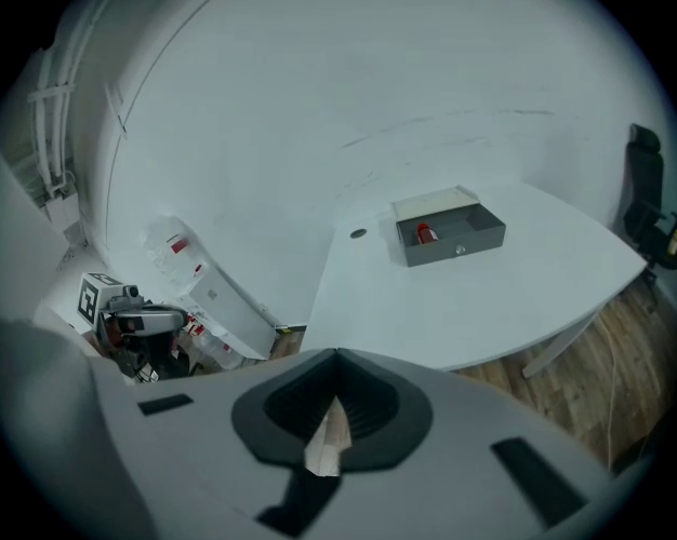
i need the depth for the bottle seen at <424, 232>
Roughly 0.364 meters.
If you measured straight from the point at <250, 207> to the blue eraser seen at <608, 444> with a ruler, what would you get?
I don't see a blue eraser.
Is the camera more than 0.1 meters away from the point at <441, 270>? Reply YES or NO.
YES
